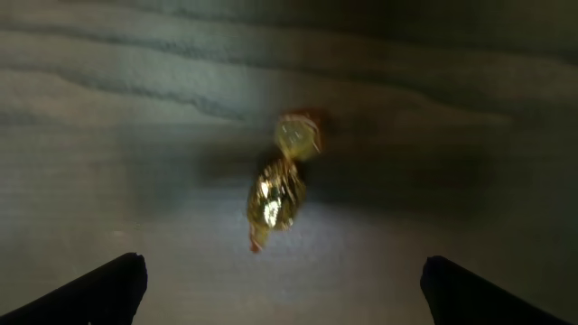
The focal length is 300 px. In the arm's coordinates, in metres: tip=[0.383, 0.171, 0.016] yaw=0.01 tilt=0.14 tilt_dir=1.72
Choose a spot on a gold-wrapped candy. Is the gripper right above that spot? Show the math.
Gold-wrapped candy: at (278, 186)
Going straight down, the gripper lands at: (289, 228)
Error right in the picture ≈ -0.005 m
Error up in the picture ≈ 0.018 m
Picture right, in the arm's axes = (cos(yaw), sin(yaw)) = (cos(0.01), sin(0.01)) = (1.000, 0.010)
Picture up, in the arm's axes = (-sin(yaw), cos(yaw)) = (-0.010, 1.000)
Move = error right × picture right + error up × picture up = -0.005 × (1.000, 0.010) + 0.018 × (-0.010, 1.000) = (-0.005, 0.018) m
Goal = tip + move = (0.383, 0.171) + (-0.005, 0.018) = (0.378, 0.189) m
Distance to move = √((-0.005)² + 0.018²) = 0.019 m
Lined up (within 0.02 m)? 0.019 < 0.02, so yes
